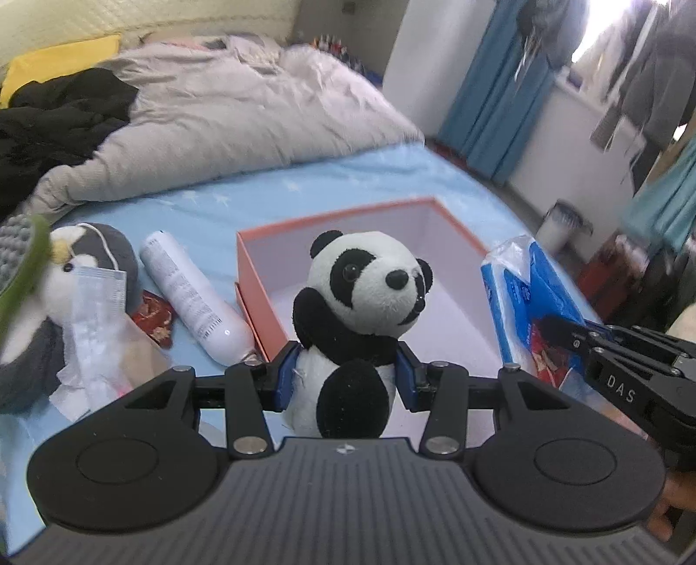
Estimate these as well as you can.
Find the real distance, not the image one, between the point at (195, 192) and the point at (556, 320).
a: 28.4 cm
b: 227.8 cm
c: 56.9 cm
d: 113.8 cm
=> c
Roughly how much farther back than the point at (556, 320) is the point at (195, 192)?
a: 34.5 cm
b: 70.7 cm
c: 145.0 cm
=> a
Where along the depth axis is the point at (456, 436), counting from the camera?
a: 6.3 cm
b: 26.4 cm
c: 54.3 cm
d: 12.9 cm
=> a
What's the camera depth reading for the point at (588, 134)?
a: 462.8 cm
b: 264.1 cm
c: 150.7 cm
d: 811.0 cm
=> c
